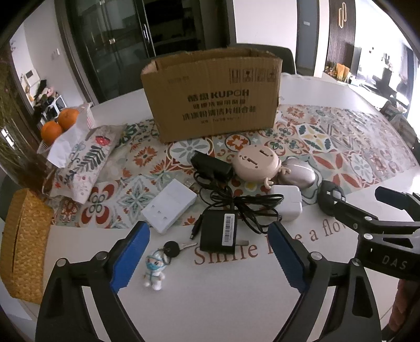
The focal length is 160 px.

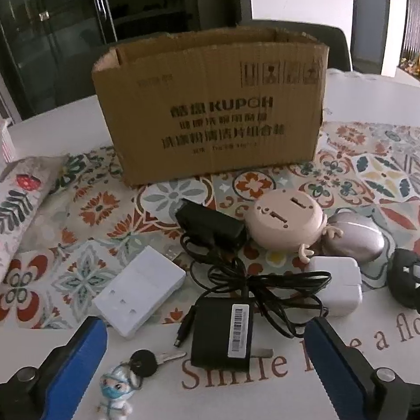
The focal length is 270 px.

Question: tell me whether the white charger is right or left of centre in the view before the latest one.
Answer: Right.

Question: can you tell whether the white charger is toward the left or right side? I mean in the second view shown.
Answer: Right.

